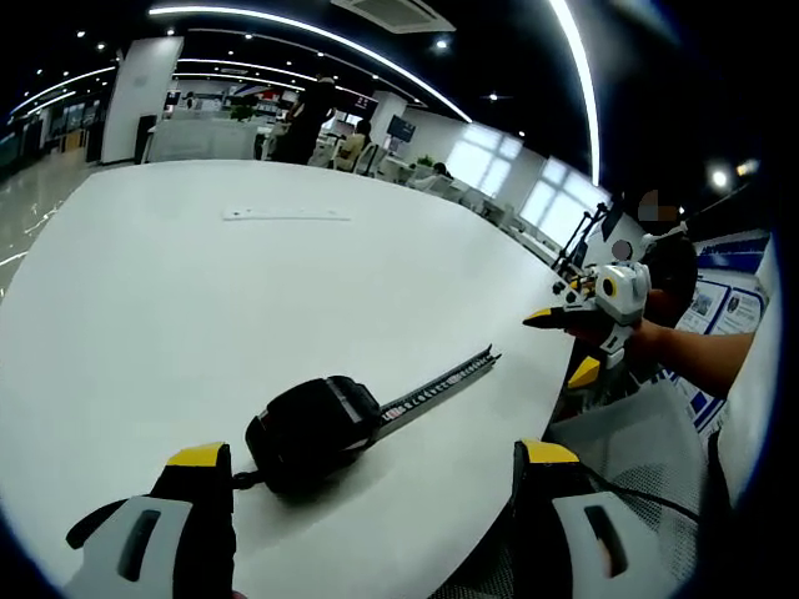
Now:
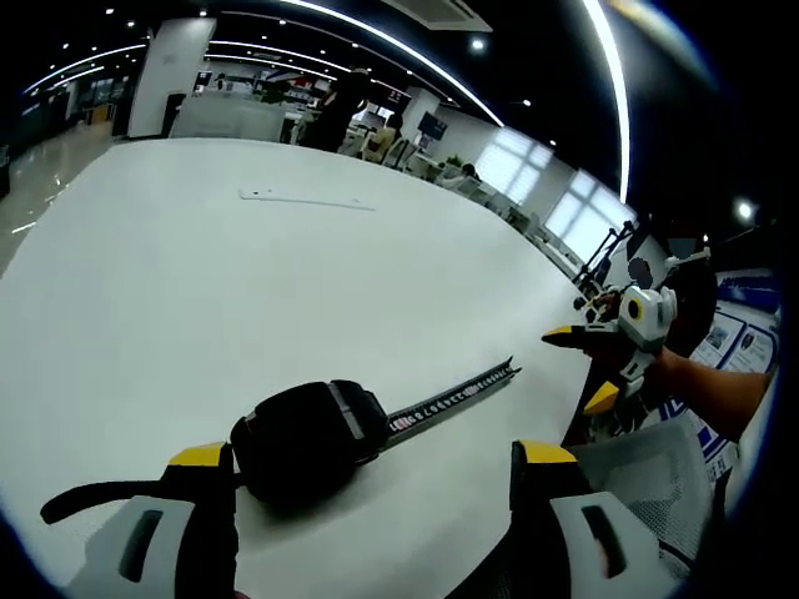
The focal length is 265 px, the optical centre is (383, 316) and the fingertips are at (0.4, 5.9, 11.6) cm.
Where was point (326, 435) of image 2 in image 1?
[329, 427]
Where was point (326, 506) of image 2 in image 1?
[329, 497]
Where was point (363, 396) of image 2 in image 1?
[357, 388]
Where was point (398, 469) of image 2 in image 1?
[390, 459]
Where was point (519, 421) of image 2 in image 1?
[505, 404]
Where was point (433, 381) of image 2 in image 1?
[419, 373]
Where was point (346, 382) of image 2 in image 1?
[340, 377]
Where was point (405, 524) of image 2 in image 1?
[402, 508]
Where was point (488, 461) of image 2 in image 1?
[476, 443]
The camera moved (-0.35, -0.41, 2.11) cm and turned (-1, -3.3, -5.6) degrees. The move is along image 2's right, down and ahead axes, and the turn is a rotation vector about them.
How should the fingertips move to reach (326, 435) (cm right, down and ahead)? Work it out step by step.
Match in image 1: (329, 427)
Lens distortion: too large to triangulate
Estimated depth: about 10.5 cm
Right of the camera: about -2.5 cm
Down from the camera: about 5.2 cm
From the fingertips = (right, down, depth) - fingertips = (-2.5, 5.2, 10.5) - (0.4, 5.9, 11.6) = (-2.9, -0.7, -1.1) cm
Between the fingers? maybe
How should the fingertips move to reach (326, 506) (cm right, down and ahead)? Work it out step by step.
Match in image 1: (329, 497)
Lens distortion: too large to triangulate
Estimated depth: about 14.0 cm
Right of the camera: about -3.8 cm
Down from the camera: about 12.6 cm
From the fingertips = (right, down, depth) - fingertips = (-3.8, 12.6, 14.0) - (0.4, 5.9, 11.6) = (-4.2, 6.7, 2.4) cm
Between the fingers? no
